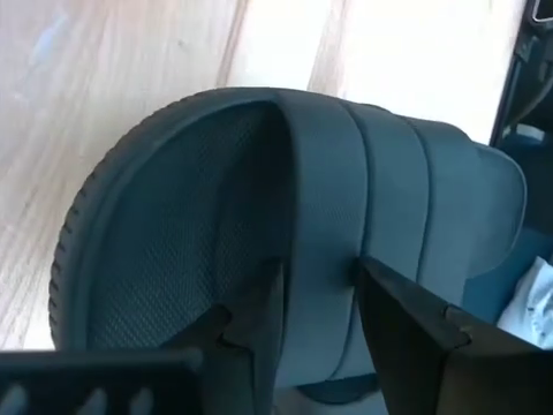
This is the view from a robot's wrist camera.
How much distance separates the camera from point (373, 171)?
11.3 cm
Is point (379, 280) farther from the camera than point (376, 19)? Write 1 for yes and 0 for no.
0
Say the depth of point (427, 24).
23.7 cm
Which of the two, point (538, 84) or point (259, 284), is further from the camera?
point (538, 84)
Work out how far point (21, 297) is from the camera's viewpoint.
14.0 cm
